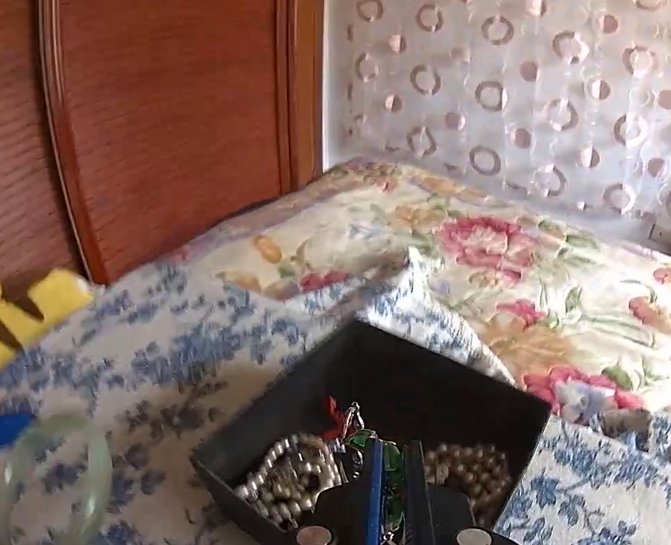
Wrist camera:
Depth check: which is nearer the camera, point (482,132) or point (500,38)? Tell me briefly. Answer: Closer: point (500,38)
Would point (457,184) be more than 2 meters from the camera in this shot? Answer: no
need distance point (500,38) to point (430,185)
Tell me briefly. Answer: Around 0.93 meters, point to point.
